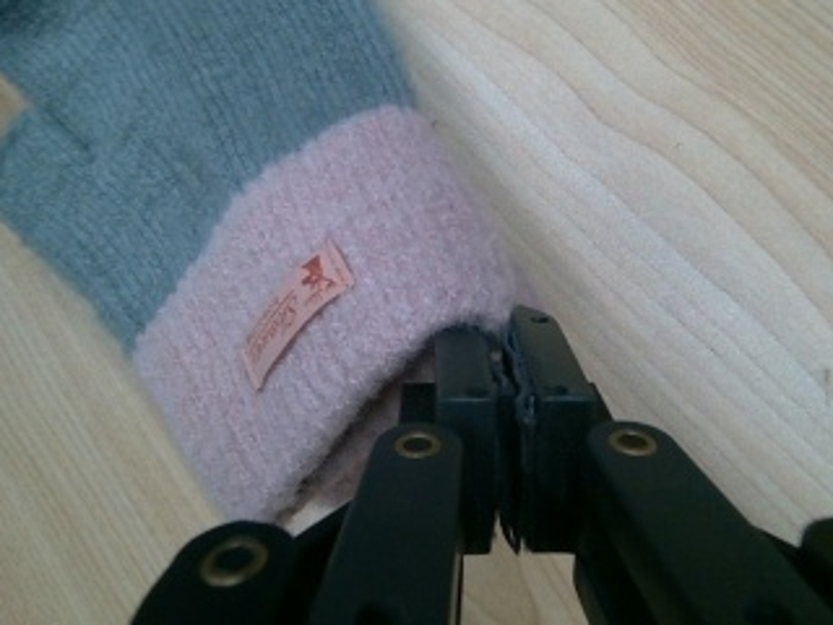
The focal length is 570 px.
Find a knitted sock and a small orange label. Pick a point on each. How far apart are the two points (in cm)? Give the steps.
Knitted sock: pixel (219, 144), depth ≈ 15.9 cm
Small orange label: pixel (321, 279), depth ≈ 13.3 cm
Difference across the image ≈ 5.3 cm
Depth difference = 15.9 - 13.3 = 2.6 cm
Total distance = √(difference across the image² + depth difference²) = √(5.3² + 2.6²) = 5.9 cm
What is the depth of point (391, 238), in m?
0.125
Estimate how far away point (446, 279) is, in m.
0.108
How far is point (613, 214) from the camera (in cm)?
16.4
